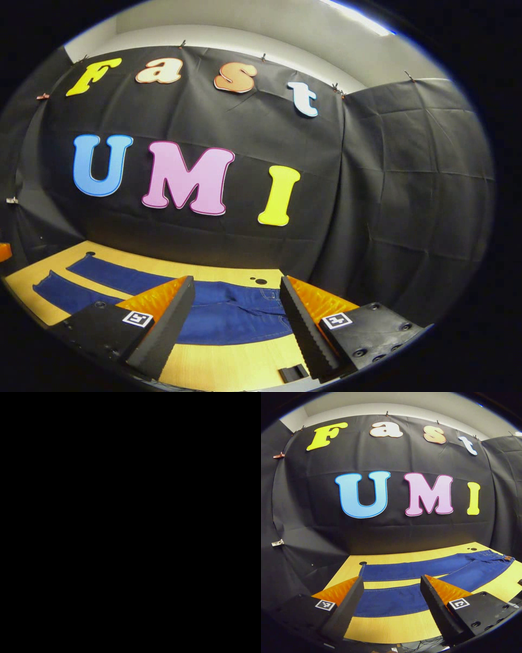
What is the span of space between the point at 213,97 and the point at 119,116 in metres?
0.452

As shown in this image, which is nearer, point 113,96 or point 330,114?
point 113,96

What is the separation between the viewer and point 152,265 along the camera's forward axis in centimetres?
59.0

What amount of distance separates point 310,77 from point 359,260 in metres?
1.267

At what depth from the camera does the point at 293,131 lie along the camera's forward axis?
0.794m

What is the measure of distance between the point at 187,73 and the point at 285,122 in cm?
56.1

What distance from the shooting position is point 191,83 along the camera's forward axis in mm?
601

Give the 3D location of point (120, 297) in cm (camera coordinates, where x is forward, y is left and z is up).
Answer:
(31.7, 42.5, -36.6)

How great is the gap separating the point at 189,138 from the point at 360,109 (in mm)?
1032

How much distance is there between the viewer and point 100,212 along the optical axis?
20.65 inches

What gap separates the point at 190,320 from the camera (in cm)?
33.8

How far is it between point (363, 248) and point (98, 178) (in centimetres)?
133.5

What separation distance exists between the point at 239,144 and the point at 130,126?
49.5 cm

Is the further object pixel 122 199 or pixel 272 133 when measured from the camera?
pixel 272 133

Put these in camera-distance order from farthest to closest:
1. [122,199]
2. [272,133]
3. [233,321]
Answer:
[272,133] > [122,199] > [233,321]

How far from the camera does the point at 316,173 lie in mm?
860

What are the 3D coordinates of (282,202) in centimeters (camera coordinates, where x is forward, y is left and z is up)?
(78.3, -9.8, -3.4)

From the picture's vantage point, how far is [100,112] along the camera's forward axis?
45.7cm

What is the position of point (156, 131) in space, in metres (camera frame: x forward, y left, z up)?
(0.582, 0.419, 0.308)

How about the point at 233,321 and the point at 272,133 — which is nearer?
the point at 233,321

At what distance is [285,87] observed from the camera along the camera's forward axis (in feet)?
2.563

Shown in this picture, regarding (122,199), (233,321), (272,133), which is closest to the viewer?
(233,321)

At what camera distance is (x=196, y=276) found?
621 mm
